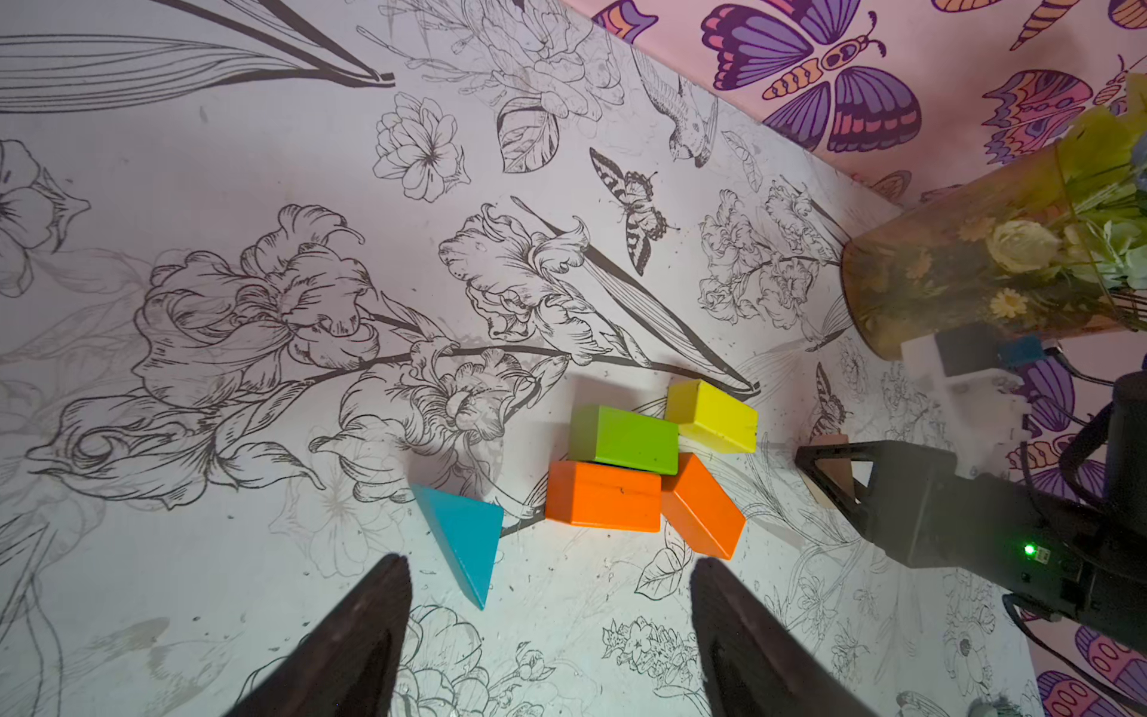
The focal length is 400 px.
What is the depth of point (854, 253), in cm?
45.8
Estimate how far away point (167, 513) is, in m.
0.155
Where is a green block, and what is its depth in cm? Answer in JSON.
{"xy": [615, 437], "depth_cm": 23.0}
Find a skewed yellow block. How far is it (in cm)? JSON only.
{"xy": [711, 416], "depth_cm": 27.0}
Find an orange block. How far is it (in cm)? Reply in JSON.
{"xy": [699, 509], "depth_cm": 24.9}
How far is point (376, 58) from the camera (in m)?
0.237
